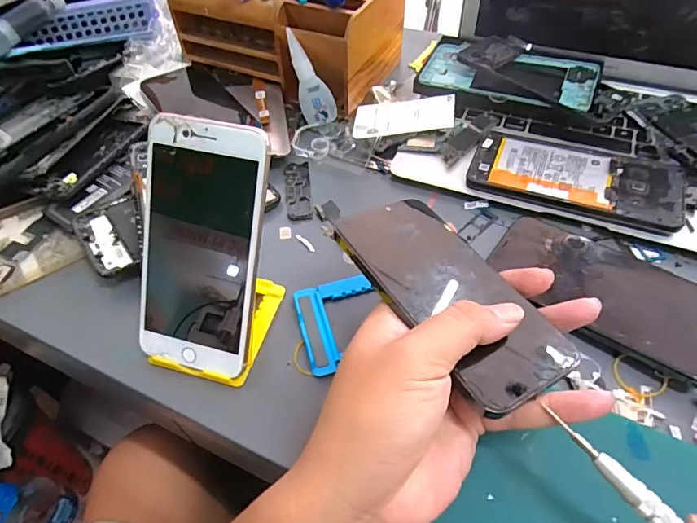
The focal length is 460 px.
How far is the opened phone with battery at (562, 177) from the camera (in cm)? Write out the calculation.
Edges: (471, 161), (686, 204)
Real span parallel to the image plane ≈ 18.7 cm
Span in the image = √((686 - 471)² + (204 - 161)²) = 219 px
Distance from the camera = focal length · real span / span in the image = 460 · 18.7 / 219 = 39.3 cm
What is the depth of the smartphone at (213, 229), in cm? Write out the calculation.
Edges: (211, 119), (185, 366)
Real span parallel to the image plane ≈ 15.3 cm
Span in the image = √((211 - 185)² + (366 - 119)²) = 248 px
Distance from the camera = focal length · real span / span in the image = 460 · 15.3 / 248 = 28.4 cm
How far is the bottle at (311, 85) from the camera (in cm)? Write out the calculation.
Edges: (290, 28), (319, 123)
Real span parallel to the image plane ≈ 9.9 cm
Span in the image = √((319 - 290)² + (123 - 28)²) = 99 px
Distance from the camera = focal length · real span / span in the image = 460 · 9.9 / 99 = 46.0 cm
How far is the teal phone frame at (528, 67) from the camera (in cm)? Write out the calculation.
Edges: (425, 62), (595, 90)
Real span parallel to the image plane ≈ 17.5 cm
Span in the image = √((595 - 425)² + (90 - 62)²) = 172 px
Distance from the camera = focal length · real span / span in the image = 460 · 17.5 / 172 = 46.8 cm
